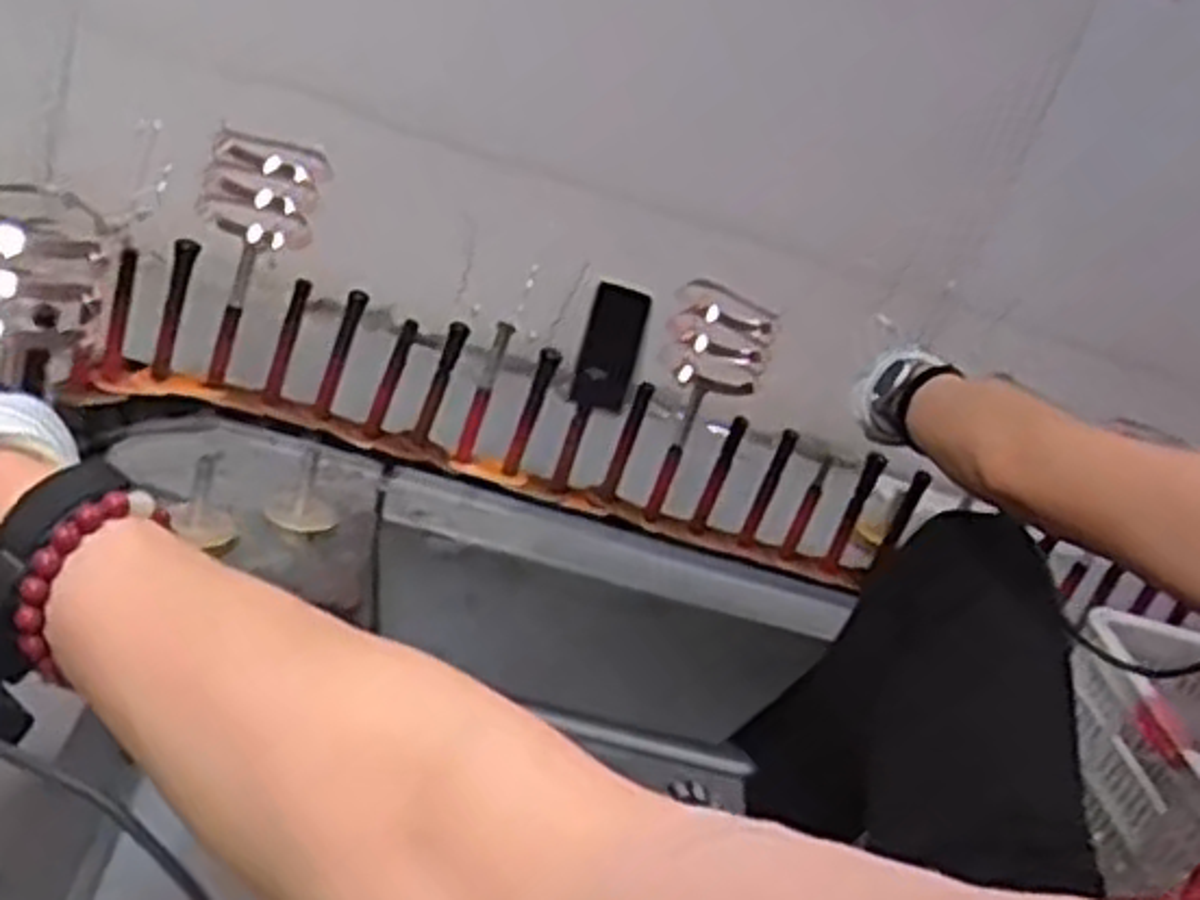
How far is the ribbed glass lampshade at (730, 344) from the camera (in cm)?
121.0
